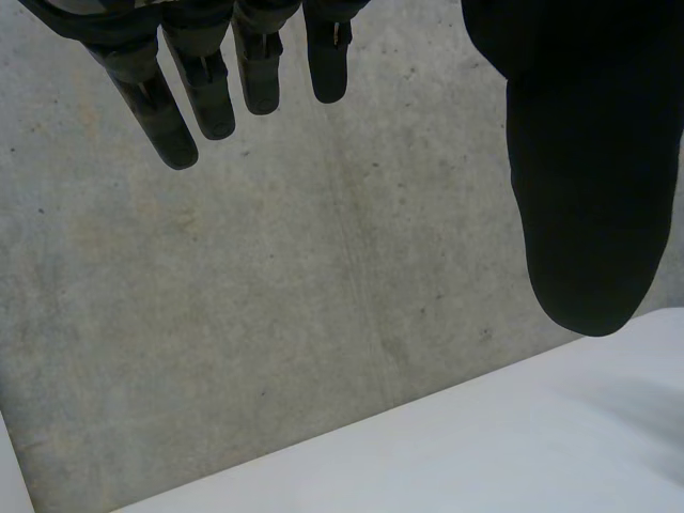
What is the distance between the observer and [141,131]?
63.4cm

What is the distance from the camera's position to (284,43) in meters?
0.69

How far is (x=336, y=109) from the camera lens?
2.328ft

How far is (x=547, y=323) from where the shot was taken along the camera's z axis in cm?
82.2

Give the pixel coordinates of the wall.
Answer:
[322,322]

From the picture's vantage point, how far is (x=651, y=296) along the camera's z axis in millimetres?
882

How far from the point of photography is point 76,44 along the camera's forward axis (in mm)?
605

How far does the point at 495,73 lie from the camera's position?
78.1 centimetres

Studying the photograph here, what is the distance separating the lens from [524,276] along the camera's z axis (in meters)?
0.81
